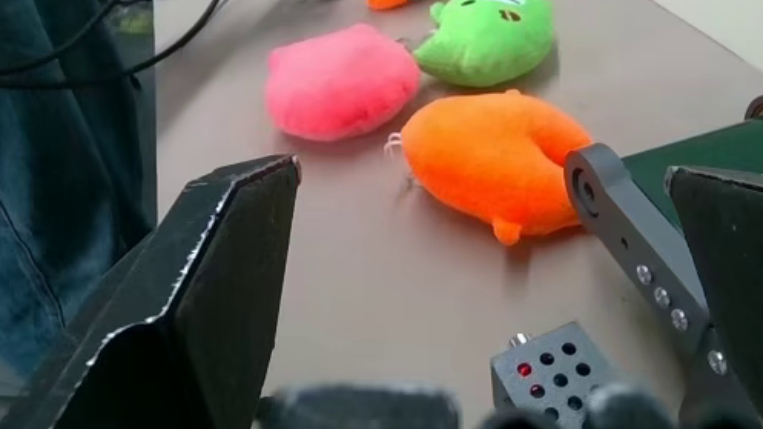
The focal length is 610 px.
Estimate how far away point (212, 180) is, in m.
0.078
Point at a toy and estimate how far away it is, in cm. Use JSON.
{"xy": [340, 83], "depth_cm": 36.2}
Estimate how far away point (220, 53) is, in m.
0.481
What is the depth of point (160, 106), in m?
0.431
